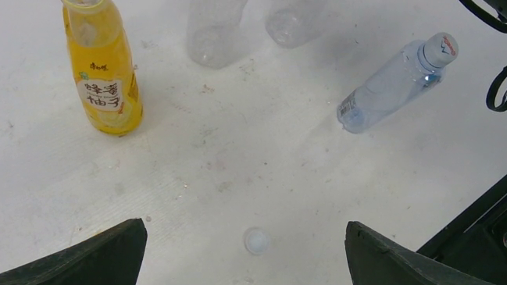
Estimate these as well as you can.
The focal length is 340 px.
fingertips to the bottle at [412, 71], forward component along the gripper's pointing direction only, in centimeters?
24

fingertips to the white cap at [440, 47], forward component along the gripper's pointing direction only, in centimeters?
23

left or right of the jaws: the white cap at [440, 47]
right

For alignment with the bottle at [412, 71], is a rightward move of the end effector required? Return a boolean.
true

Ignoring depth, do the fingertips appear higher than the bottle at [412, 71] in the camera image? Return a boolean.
false

